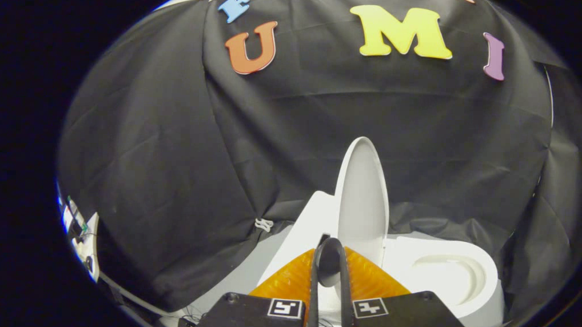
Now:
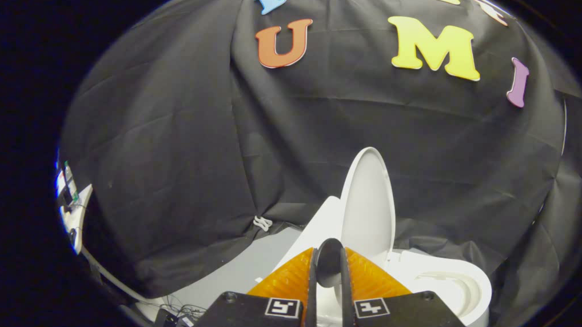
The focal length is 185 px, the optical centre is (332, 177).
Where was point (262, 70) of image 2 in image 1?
[237, 77]
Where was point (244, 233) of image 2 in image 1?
[248, 236]
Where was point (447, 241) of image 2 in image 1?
[448, 221]
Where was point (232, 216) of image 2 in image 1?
[234, 222]
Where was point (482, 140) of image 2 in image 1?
[465, 117]
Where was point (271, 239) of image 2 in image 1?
[274, 238]
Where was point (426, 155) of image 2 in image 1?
[411, 138]
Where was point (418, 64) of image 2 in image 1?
[387, 50]
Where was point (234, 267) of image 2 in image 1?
[242, 270]
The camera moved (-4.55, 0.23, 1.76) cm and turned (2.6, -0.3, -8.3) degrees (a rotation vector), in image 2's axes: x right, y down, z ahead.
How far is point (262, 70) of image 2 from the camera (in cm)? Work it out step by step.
Same point in image 1: (237, 77)
Lens distortion: too large to triangulate
Depth ≈ 80.0 cm
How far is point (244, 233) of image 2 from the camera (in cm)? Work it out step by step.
Same point in image 1: (248, 236)
Lens distortion: too large to triangulate
Depth ≈ 119.7 cm
